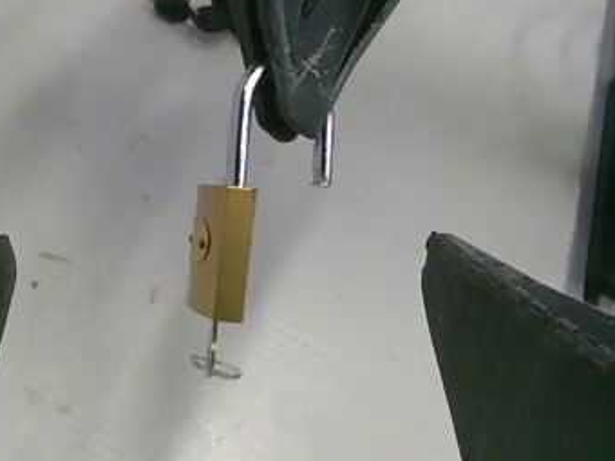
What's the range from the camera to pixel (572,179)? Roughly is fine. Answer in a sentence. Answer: The distance from the camera to pixel (572,179) is 45 centimeters.
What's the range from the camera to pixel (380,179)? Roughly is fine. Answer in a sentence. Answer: The distance from the camera to pixel (380,179) is 40 centimeters.
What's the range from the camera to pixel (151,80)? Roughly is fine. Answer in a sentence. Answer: The distance from the camera to pixel (151,80) is 40 centimeters.
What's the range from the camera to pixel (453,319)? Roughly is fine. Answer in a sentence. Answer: The distance from the camera to pixel (453,319) is 14 centimeters.
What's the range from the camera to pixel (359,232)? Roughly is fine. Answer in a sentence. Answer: The distance from the camera to pixel (359,232) is 38 centimeters.
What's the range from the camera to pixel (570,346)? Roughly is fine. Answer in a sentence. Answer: The distance from the camera to pixel (570,346) is 9 centimeters.
